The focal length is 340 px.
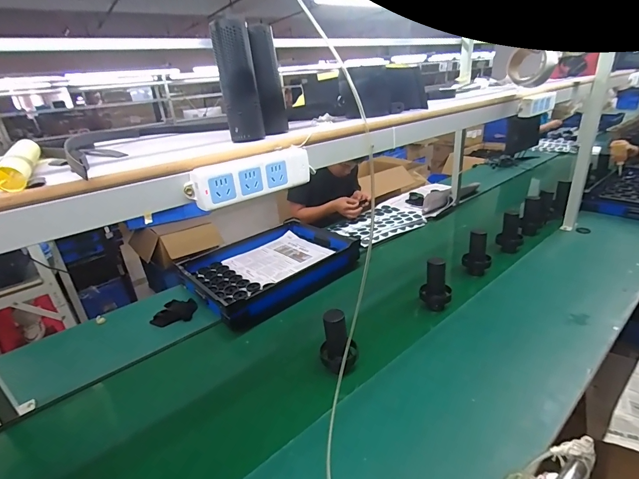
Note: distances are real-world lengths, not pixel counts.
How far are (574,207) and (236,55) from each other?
164.3 cm

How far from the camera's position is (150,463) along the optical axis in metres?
0.718

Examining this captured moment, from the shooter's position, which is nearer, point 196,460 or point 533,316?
point 196,460

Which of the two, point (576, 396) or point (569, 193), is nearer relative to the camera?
point (576, 396)

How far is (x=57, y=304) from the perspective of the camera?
5.120 feet

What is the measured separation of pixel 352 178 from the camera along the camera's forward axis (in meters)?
1.867

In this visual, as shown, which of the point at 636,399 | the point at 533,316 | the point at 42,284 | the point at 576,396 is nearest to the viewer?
the point at 576,396

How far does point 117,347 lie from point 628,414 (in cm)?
173.8

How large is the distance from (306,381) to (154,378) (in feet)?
1.596

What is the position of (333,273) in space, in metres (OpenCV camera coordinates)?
(0.055, 0.134, 1.342)

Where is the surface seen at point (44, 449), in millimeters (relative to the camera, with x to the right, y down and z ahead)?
(-744, 569, 900)

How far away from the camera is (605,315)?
3.297 feet

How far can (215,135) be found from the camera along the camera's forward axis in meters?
1.026

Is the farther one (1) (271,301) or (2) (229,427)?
(1) (271,301)

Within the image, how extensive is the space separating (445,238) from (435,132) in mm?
1233

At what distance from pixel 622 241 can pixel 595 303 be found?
0.548 m

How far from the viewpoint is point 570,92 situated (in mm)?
1194

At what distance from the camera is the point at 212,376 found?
103.6 cm

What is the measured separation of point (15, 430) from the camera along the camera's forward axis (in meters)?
0.835

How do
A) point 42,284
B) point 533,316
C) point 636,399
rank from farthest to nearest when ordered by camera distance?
1. point 42,284
2. point 636,399
3. point 533,316

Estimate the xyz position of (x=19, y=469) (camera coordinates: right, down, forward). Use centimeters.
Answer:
(-78.8, 60.2, 87.2)

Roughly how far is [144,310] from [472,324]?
1.160m

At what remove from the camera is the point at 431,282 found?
3.533ft
